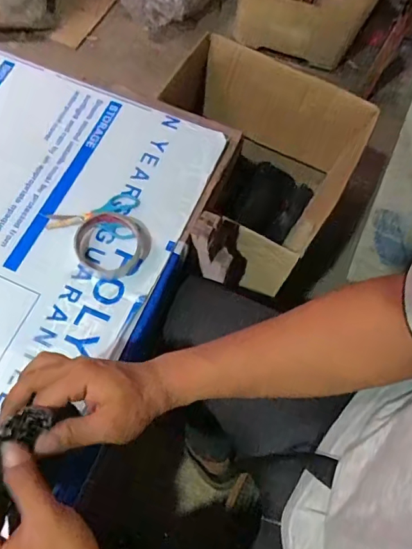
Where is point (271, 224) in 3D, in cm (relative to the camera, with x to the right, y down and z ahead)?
(13.7, -10.9, 103.9)

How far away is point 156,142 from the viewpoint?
2.141 feet

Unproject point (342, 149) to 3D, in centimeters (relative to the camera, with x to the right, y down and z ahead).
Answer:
(26.0, -24.5, 94.1)

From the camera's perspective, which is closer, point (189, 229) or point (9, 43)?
point (189, 229)

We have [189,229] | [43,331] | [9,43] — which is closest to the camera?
[43,331]

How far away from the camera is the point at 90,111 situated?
0.665 meters

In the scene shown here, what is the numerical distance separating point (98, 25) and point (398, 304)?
1.270 metres

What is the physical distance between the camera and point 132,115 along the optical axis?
0.662 m

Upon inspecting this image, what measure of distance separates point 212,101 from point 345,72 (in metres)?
0.725

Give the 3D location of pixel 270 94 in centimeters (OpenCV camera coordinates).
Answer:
(11.5, -33.7, 89.0)

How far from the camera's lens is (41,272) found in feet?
1.822

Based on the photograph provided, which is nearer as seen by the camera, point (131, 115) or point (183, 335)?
point (183, 335)

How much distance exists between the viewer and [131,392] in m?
0.354

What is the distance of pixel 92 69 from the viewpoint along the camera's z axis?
137.3cm

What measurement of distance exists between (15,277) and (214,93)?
579mm

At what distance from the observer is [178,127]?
26.34 inches

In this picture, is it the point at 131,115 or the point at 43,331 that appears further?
the point at 131,115

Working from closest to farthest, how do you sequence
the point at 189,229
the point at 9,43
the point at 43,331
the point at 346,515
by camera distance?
the point at 346,515, the point at 43,331, the point at 189,229, the point at 9,43

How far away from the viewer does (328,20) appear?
50.04 inches

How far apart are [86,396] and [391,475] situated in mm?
223

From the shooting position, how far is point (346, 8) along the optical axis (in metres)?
1.221

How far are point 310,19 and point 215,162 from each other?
85.5 centimetres

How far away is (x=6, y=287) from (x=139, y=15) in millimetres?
1077
